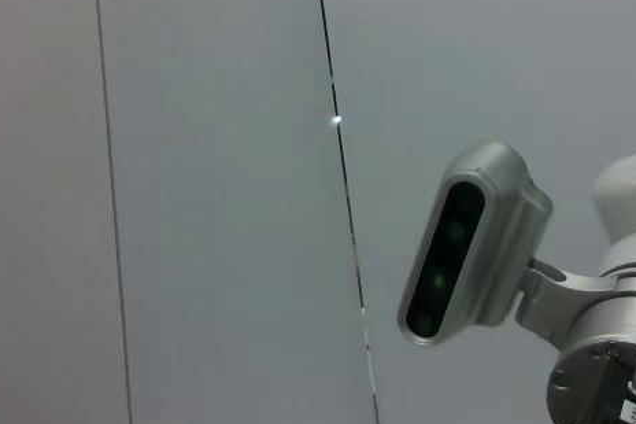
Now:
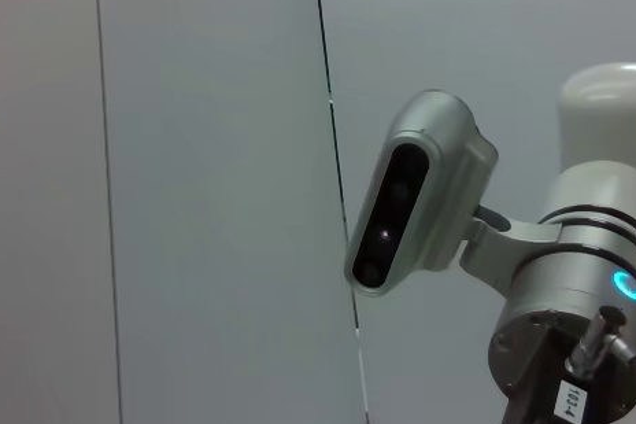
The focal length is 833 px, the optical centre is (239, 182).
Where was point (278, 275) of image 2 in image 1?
[283, 261]
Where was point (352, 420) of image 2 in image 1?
[360, 405]
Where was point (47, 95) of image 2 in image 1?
[44, 84]
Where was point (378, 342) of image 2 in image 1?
[385, 326]
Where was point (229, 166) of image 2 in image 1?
[231, 152]
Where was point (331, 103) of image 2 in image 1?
[332, 86]
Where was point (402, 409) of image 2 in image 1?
[409, 393]
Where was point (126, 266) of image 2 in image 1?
[129, 257]
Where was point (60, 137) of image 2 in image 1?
[59, 127]
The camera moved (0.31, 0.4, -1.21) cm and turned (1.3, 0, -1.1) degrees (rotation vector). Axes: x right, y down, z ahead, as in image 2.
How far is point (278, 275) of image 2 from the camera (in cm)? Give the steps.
Match in image 1: (283, 261)
Lens distortion: small
Corrected for the turn = (283, 261) rotated by (-1.3, 0, 1.1) degrees = (281, 281)
Shift in y = 281 - 275 = 6 px, too small to triangulate
Depth by eye ≈ 79.7 cm
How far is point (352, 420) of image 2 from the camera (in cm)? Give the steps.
Match in image 1: (360, 405)
Lens distortion: small
Corrected for the turn = (360, 405) rotated by (-1.3, 0, 1.1) degrees = (356, 428)
Shift in y = 428 - 420 = 8 px, too small to triangulate
Depth by eye ≈ 87.5 cm
